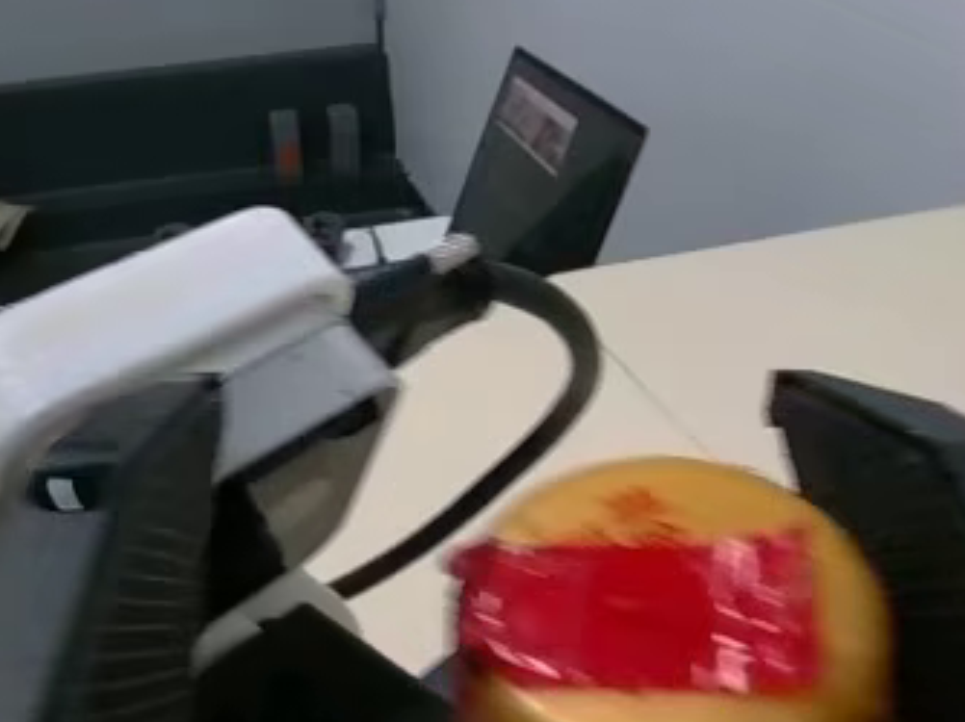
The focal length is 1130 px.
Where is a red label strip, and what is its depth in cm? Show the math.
Pixel: (657, 616)
Endpoints: (460, 627), (812, 610)
Apparent span = sqrt((812 - 460)^2 + (627 - 610)^2) = 352 px
Actual span ≈ 2.5 cm
Distance from the camera = focal length * actual span / apparent span = 1130 * 2.5 / 352 = 8.0 cm
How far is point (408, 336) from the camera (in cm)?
14.9
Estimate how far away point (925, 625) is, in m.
0.074
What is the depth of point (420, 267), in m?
0.150
